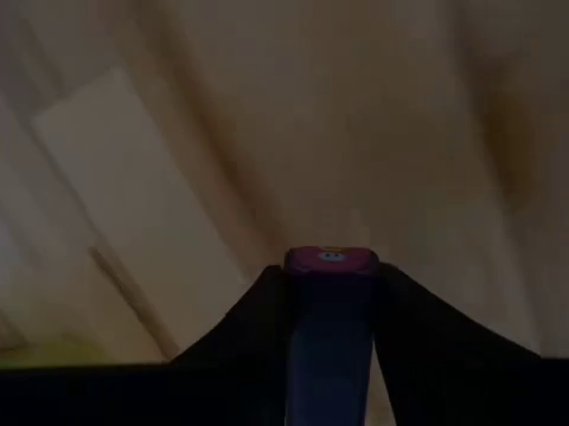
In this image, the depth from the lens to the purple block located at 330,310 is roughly 10.6 cm.
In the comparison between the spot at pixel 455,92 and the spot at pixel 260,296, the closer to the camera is the spot at pixel 260,296.
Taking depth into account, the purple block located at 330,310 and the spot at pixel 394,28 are 8.0 cm apart.
